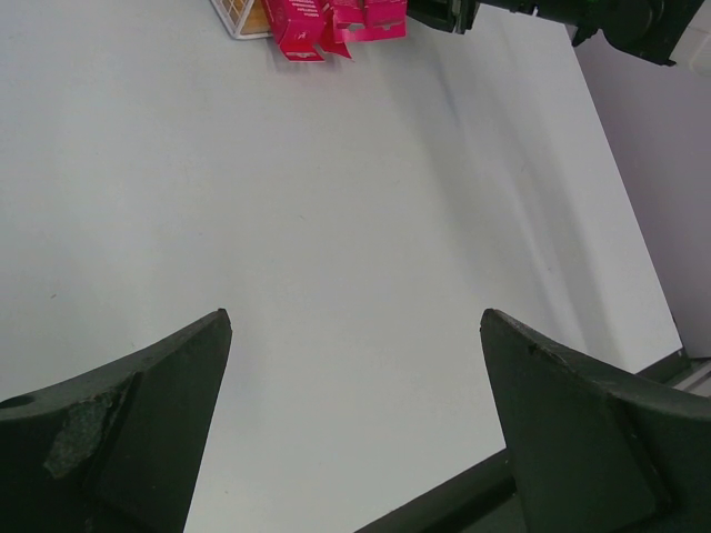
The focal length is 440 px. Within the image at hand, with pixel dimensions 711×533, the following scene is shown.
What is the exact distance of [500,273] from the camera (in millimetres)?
494

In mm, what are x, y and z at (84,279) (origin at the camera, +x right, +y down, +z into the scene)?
(-181, 6, 284)

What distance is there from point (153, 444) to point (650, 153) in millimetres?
867

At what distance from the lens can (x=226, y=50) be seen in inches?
15.09

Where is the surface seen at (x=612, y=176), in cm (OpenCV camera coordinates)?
(40.7, -15.1, 69.2)

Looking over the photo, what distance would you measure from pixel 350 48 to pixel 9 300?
15.11 inches

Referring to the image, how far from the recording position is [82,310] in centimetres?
27.9

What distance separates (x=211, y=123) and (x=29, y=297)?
18.5 centimetres

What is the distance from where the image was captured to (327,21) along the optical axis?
391 mm

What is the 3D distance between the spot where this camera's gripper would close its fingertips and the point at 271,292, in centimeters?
21.1

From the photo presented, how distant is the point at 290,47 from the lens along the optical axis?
1.289 ft

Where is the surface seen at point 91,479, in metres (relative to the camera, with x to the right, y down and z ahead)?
(-0.046, 0.036, 0.074)

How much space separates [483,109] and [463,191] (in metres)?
0.14

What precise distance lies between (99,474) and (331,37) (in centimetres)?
40.9

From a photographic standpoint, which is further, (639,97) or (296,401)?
(639,97)

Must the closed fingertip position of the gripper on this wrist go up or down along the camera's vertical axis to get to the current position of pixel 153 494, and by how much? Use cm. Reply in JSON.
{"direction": "down", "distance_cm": 3.2}

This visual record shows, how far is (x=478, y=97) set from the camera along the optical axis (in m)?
0.56

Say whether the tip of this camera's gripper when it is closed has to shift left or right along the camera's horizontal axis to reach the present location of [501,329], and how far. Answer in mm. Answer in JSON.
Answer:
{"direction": "right", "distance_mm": 44}

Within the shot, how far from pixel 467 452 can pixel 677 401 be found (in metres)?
0.37

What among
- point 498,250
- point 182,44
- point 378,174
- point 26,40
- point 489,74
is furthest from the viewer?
point 489,74

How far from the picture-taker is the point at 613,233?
648 millimetres

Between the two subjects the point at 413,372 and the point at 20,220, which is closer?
the point at 20,220

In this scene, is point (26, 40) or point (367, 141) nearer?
point (26, 40)

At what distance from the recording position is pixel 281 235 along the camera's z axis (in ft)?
1.20

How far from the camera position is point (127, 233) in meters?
0.30

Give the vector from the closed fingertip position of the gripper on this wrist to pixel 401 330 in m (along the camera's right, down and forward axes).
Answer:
(0.041, 0.039, 0.255)

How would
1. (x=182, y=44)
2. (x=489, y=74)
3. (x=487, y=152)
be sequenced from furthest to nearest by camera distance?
(x=489, y=74) > (x=487, y=152) > (x=182, y=44)
